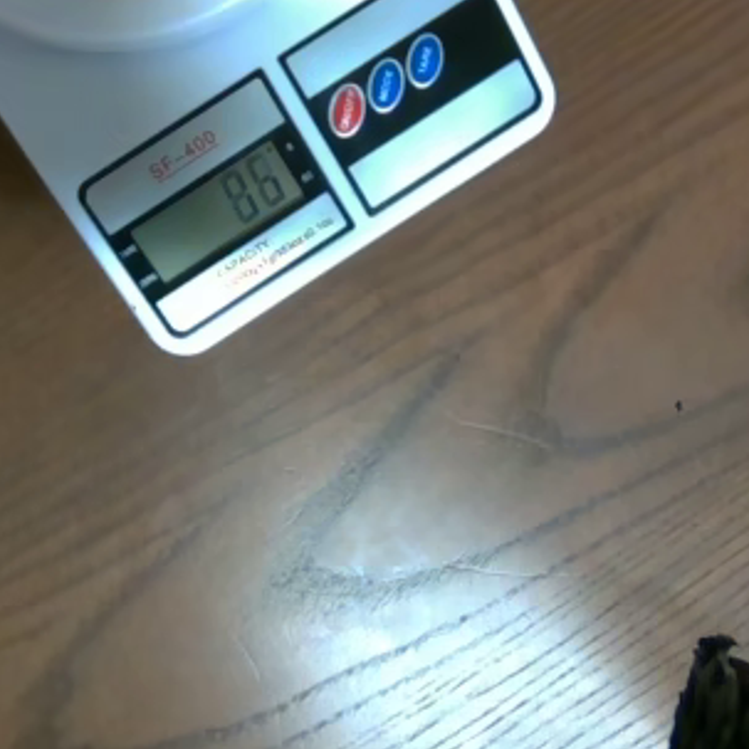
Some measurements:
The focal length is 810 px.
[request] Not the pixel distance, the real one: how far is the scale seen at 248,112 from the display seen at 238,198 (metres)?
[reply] 0.026 m
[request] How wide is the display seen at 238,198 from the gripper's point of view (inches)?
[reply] 0.8 in
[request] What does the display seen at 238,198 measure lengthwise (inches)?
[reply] 2.0 in
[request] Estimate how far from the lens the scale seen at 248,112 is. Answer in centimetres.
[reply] 24.2 cm
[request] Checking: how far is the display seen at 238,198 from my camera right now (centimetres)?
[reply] 24.8 cm
